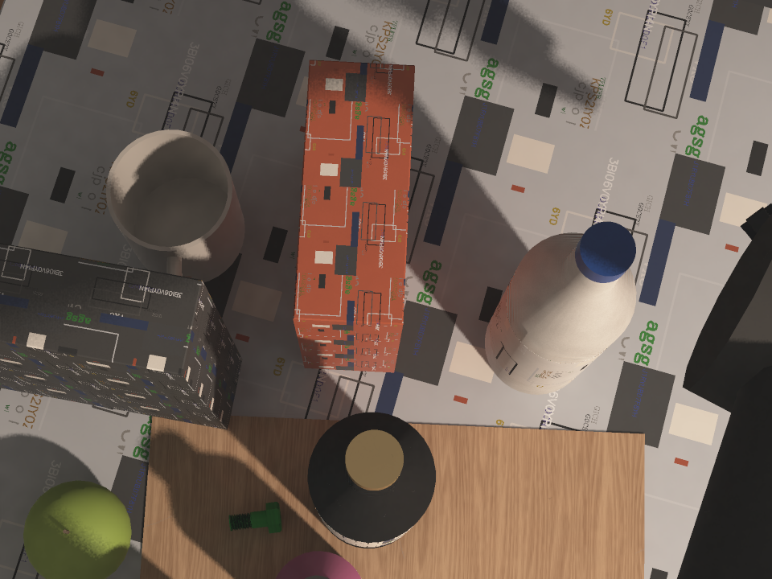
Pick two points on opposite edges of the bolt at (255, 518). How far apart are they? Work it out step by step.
Real span ≈ 3.7 cm
Endpoints: (229, 521), (280, 516)
Span in the image = √((280 - 229)² + (521 - 516)²) = 51 px
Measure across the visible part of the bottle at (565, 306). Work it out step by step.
Real span ≈ 7.3 cm
Endpoints: (521, 262), (607, 347)
Span in the image = √((607 - 521)² + (347 - 262)²) = 121 px
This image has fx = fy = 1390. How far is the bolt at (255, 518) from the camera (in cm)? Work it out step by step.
Depth = focal length × real span / span in the image = 1390 × 3.7 / 51 = 100.8 cm
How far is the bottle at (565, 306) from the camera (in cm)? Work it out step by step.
Depth = focal length × real span / span in the image = 1390 × 7.3 / 121 = 83.9 cm
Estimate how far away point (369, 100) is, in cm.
86.3
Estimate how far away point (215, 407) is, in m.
0.913
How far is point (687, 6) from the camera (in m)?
1.091
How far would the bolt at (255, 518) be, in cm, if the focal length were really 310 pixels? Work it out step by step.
Depth = focal length × real span / span in the image = 310 × 3.7 / 51 = 22.5 cm
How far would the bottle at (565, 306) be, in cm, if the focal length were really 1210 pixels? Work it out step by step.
Depth = focal length × real span / span in the image = 1210 × 7.3 / 121 = 73.0 cm
